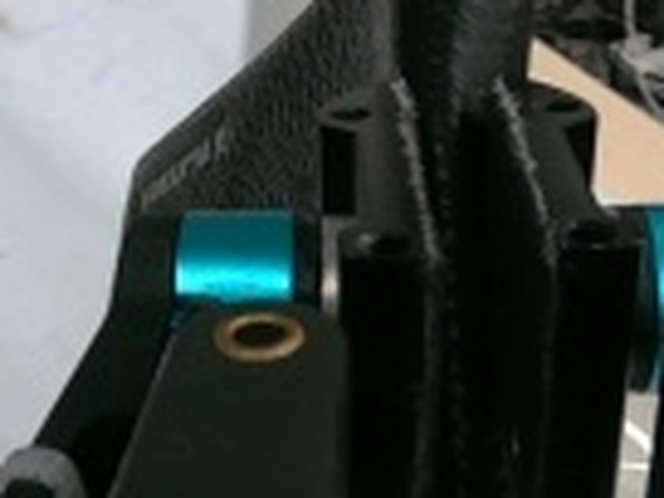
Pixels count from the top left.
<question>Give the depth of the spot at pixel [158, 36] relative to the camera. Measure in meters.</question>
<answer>The spot at pixel [158, 36] sits about 0.43 m away.</answer>
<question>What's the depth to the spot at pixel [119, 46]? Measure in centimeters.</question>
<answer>42 cm or so.</answer>
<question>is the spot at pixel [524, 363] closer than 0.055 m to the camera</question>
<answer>no</answer>
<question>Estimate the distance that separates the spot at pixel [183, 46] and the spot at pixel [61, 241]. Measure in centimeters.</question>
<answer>About 11 cm apart.</answer>
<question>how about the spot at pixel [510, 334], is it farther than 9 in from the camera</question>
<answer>no</answer>
